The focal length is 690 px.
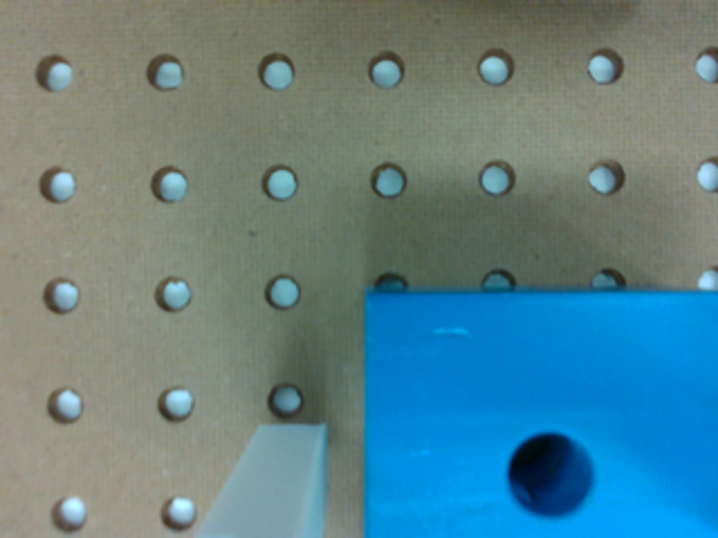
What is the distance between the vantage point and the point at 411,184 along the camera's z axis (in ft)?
0.524

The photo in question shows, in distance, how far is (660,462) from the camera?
13.2 centimetres

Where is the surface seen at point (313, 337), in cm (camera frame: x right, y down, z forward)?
(-1.1, 1.6, 16.0)

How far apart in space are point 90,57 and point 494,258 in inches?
4.07

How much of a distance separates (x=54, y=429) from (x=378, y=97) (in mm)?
107

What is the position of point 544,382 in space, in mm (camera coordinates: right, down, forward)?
(35, 22, 131)

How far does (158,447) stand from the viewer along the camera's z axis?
0.160 m

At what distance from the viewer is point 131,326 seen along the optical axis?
0.159m

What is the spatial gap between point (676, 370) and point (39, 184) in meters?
0.141

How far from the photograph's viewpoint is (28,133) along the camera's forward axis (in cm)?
15.8

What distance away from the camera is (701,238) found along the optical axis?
161 mm

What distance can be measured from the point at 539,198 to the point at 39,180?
115 mm

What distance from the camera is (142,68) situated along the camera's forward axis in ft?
0.519

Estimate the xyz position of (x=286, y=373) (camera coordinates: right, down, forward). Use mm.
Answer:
(-17, 25, 160)

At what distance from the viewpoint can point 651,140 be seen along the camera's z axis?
161mm

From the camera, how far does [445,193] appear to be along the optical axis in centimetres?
16.0

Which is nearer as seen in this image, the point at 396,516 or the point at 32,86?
the point at 396,516

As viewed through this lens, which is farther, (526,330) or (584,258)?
(584,258)

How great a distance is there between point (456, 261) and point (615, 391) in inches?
1.83

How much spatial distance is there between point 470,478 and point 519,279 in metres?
0.051
